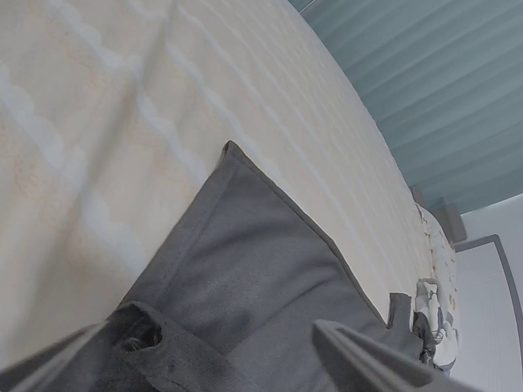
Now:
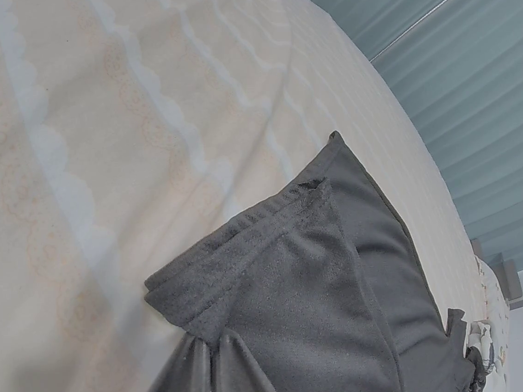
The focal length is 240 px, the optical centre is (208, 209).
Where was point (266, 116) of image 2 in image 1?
[89, 169]
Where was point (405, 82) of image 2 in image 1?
[338, 33]
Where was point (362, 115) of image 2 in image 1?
[280, 89]
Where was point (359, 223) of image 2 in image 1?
[258, 283]
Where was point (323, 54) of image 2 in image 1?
[231, 13]
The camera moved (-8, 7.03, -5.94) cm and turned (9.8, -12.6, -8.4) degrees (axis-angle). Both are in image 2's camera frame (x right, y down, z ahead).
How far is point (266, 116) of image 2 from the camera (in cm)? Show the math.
Match in image 1: (89, 169)
Lens distortion: too large to triangulate
Depth ≈ 18.8 cm
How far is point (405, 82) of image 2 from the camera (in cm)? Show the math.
Match in image 1: (338, 33)
Lens distortion: too large to triangulate
Depth ≈ 103.3 cm
